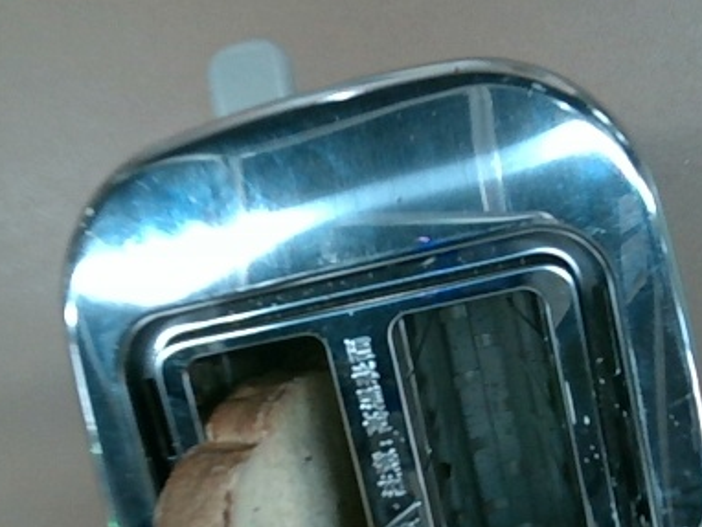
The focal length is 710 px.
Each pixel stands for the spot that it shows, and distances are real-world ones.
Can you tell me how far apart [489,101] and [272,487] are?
0.10 m

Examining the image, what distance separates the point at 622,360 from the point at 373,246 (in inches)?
2.43

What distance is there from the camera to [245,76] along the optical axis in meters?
0.22

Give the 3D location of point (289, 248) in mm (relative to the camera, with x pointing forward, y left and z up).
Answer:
(166, 14, 3)

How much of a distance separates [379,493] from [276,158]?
83mm

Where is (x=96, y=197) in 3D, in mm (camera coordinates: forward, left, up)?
(176, 62, 16)

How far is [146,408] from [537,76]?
12.2cm

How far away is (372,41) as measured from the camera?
13.54 inches

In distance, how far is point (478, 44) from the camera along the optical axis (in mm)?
338

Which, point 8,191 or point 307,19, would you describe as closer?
point 307,19

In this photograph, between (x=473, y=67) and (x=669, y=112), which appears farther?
(x=669, y=112)

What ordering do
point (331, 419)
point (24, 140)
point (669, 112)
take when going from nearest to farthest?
point (331, 419) → point (669, 112) → point (24, 140)

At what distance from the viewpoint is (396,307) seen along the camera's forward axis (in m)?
0.17

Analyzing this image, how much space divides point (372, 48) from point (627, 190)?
211 mm

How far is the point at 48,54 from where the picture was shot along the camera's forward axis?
364 millimetres

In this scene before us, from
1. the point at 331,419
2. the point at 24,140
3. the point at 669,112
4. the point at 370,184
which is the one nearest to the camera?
the point at 370,184

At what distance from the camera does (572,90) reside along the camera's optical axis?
16.1 cm

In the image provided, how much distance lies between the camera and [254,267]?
16.8 cm

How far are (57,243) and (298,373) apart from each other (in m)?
0.24

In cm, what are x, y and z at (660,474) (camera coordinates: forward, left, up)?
(16.0, -7.2, -4.9)

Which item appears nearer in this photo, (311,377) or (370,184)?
(370,184)

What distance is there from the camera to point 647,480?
0.526 feet

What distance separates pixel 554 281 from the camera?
161mm
